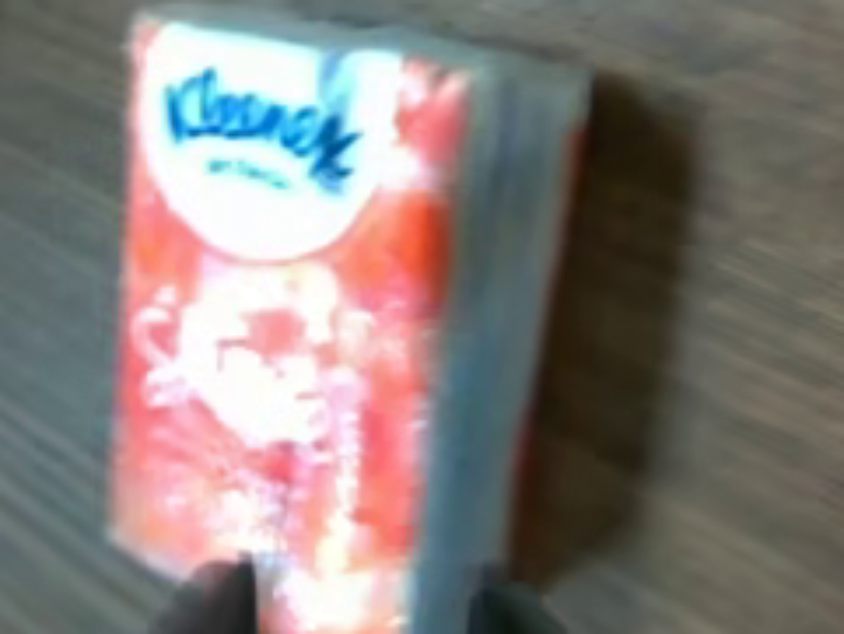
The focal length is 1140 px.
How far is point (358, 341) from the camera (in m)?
0.12
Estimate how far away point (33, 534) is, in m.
0.21
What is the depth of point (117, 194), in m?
0.18
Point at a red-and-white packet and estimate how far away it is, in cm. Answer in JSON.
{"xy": [351, 152], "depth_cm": 11.1}
